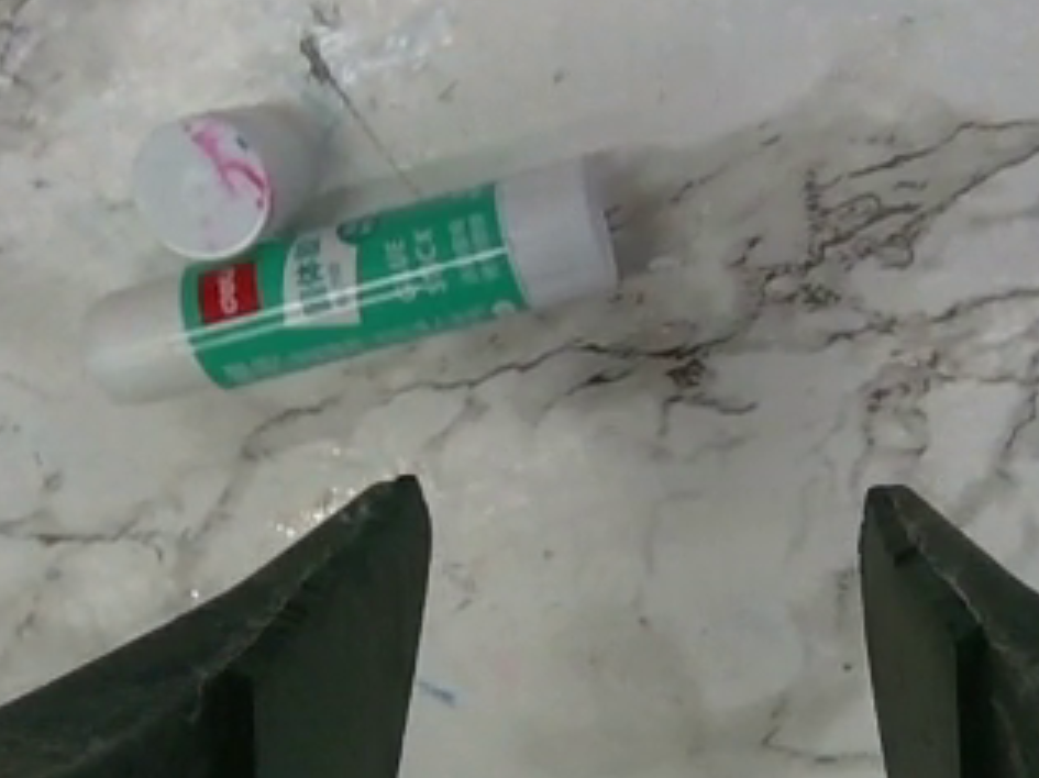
**Question:** Can you estimate how wide the small white cap near (229, 176) actually is in centimeters?
**Answer:** I'd put it at 1.9 cm.

**Question:** Quick check: width of the green glue stick in centimeters?
**Answer:** About 1.8 cm, judging by the image.

**Question:** How big is the green glue stick along its longest side in centimeters?
**Answer:** Best guess, 7.9 cm.

**Question:** how far away is the small white cap near (229, 176) from the camera in this shot
Measure in centimeters.
**Answer:** 17.6 cm.

**Question:** longest dimension the small white cap near (229, 176)
Measure in centimeters.
**Answer:** 2.8 cm end to end.

